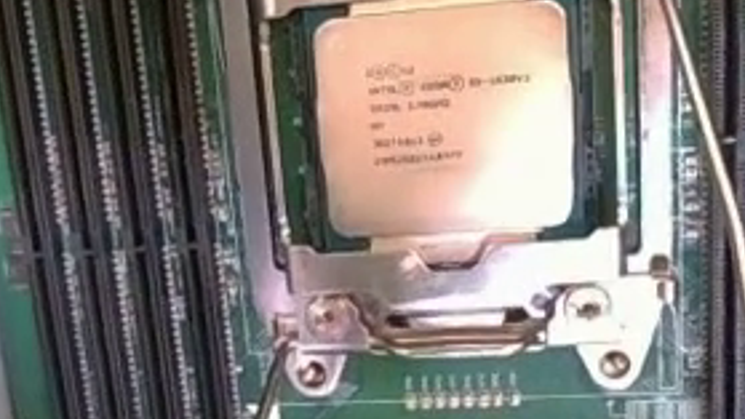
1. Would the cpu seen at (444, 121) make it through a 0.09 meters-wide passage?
yes
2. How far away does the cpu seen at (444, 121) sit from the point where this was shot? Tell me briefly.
Roughly 0.178 meters.
